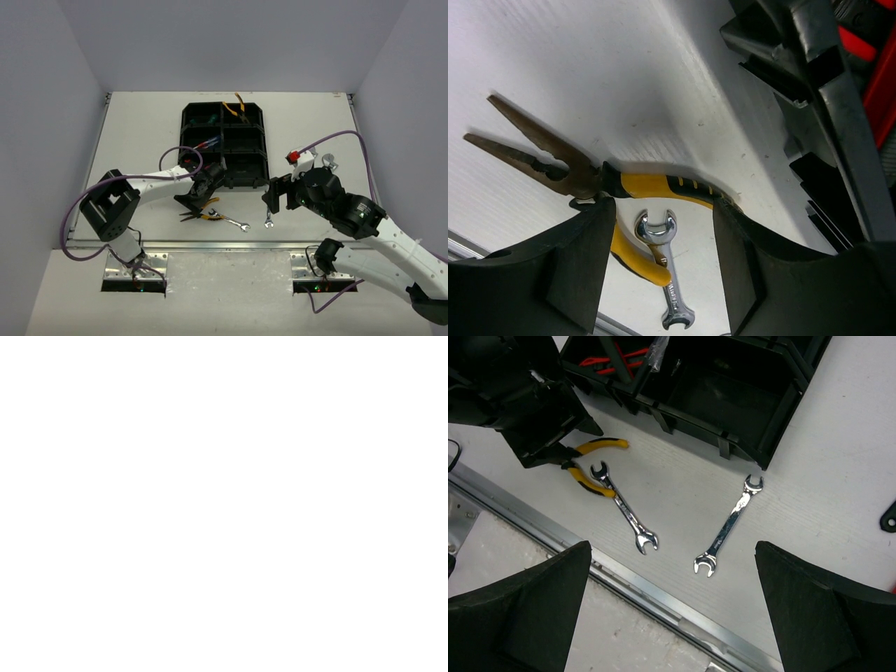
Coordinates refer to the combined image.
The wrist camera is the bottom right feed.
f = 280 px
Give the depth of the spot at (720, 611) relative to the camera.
0.346 m.
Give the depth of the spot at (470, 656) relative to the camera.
0.063 m.
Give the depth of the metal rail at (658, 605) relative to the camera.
0.364 m.
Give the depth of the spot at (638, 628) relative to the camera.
0.357 m.
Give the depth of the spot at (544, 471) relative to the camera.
0.422 m.
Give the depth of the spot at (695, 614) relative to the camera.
0.352 m.
